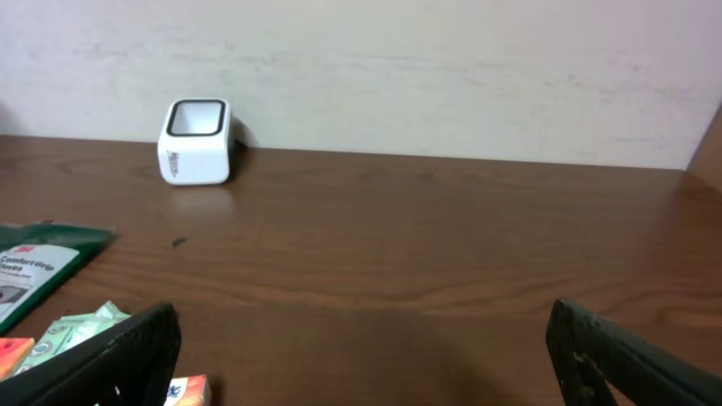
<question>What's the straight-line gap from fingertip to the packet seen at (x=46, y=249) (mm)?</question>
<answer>391 mm</answer>
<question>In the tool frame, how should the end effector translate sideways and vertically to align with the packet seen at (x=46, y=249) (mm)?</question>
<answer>300 mm to the left, 116 mm down</answer>
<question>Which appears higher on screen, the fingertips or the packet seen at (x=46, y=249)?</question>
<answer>the packet seen at (x=46, y=249)</answer>
